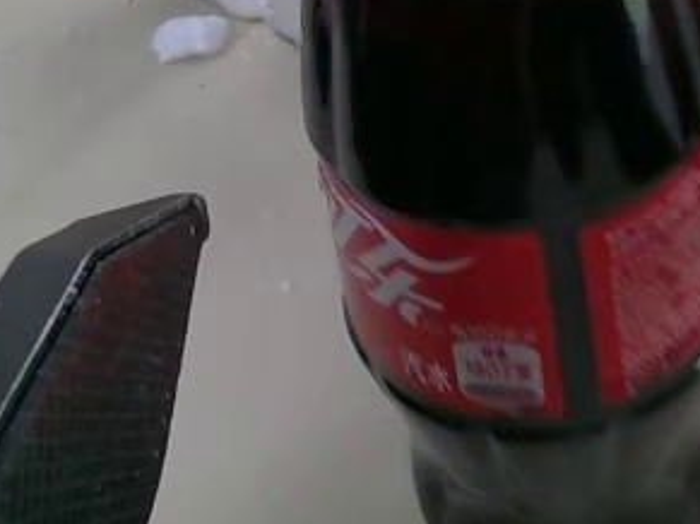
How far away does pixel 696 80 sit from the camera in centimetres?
10.3

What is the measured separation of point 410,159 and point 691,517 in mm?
105

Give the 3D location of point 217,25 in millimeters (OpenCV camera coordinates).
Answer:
(-43, -77, 305)

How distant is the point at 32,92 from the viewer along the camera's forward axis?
317mm

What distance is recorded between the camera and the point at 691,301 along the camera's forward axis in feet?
0.385

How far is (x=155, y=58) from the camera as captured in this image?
31.2 centimetres

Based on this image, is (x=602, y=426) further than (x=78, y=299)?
Yes

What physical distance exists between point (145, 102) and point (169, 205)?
212 millimetres

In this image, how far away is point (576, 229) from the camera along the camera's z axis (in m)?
0.103

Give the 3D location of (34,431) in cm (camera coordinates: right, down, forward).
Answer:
(-2.1, 1.1, 6.6)

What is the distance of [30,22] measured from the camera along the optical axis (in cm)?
34.4

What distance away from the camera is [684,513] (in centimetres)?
16.9

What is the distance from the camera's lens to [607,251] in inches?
4.16

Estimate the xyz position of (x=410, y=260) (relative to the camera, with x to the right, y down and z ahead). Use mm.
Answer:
(7, 0, 111)

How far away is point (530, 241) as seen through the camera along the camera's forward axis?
0.340 feet

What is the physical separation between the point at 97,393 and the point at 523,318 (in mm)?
54

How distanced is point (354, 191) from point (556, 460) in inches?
1.91

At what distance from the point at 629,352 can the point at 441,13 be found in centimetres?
4.9

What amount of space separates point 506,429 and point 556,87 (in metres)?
0.049
